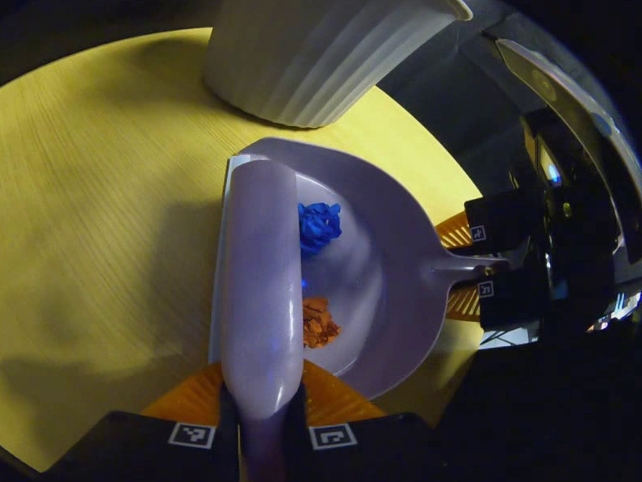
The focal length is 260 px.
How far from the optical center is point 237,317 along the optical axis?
0.327 feet

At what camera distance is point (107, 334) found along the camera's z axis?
107 millimetres

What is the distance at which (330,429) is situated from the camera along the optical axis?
0.214 feet

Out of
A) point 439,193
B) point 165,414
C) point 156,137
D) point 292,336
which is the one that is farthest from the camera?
point 439,193

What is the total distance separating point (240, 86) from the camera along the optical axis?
0.188 metres

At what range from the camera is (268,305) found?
0.103 metres

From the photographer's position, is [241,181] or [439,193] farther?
[439,193]

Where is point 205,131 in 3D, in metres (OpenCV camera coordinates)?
(-0.093, -0.108, 0.185)

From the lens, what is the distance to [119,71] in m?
0.155

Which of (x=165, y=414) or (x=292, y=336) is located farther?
(x=292, y=336)

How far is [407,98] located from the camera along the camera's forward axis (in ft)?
2.062

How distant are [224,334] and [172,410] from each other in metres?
0.045

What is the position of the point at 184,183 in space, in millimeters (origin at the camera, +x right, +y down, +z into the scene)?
(-96, -49, 163)

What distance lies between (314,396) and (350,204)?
17.4 cm

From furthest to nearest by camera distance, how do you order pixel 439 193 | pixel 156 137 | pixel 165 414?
pixel 439 193, pixel 156 137, pixel 165 414

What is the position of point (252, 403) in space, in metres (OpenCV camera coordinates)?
(-0.023, 0.075, 0.083)

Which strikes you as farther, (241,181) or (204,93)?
(204,93)

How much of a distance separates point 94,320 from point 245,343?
10.6 centimetres

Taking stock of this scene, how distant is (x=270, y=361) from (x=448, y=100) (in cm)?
82.0

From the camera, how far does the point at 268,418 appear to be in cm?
8.2

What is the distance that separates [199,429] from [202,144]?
211mm

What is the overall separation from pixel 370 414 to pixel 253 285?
8.0 cm

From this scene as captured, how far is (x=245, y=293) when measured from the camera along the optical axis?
10.4cm
